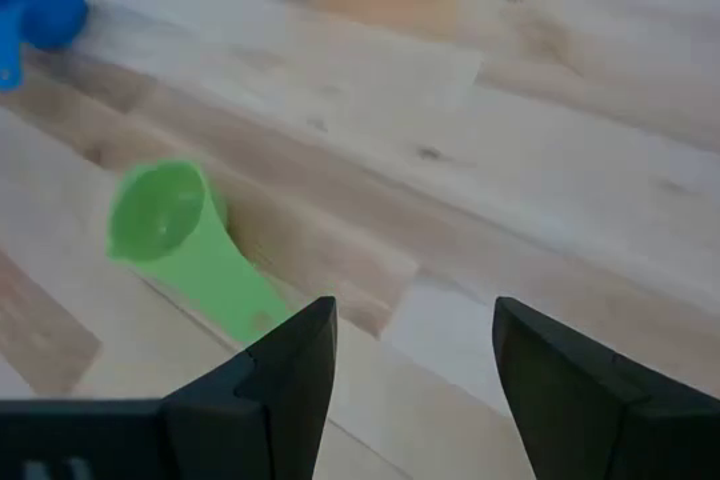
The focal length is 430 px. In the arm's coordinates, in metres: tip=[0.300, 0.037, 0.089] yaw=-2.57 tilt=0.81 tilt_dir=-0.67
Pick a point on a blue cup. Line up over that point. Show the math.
Blue cup: at (40, 22)
Going straight down, the gripper lands at: (472, 367)
Gap right in the picture ≈ -0.335 m
Gap up in the picture ≈ 0.292 m
Picture right, in the arm's axes = (cos(yaw), sin(yaw)) = (cos(-2.57), sin(-2.57)) = (-0.841, -0.541)
Picture up, in the arm's axes = (-sin(yaw), cos(yaw)) = (0.541, -0.841)
Move = gap right · picture right + gap up · picture up = -0.335 · (-0.841, -0.541) + 0.292 · (0.541, -0.841) = (0.440, -0.064) m
Target = tip + move = (0.300, 0.037) + (0.440, -0.064) = (0.740, -0.027) m
Distance to move = √(0.440² + (-0.064)²) = 0.445 m
Already lined up (within 0.02 m)? 0.445 ≥ 0.02, so no
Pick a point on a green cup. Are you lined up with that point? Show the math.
Green cup: at (167, 238)
Going straight down, the gripper lands at: (472, 367)
Gap right in the picture ≈ -0.179 m
Gap up in the picture ≈ 0.082 m
Picture right, in the arm's axes = (cos(yaw), sin(yaw)) = (cos(-2.57), sin(-2.57)) = (-0.841, -0.541)
Picture up, in the arm's axes = (-sin(yaw), cos(yaw)) = (0.541, -0.841)
Move = gap right · picture right + gap up · picture up = -0.179 · (-0.841, -0.541) + 0.082 · (0.541, -0.841) = (0.195, 0.028) m
Target = tip + move = (0.300, 0.037) + (0.195, 0.028) = (0.495, 0.065) m
Distance to move = √(0.195² + 0.028²) = 0.197 m
Lined up (within 0.02 m)? 0.197 ≥ 0.02, so no
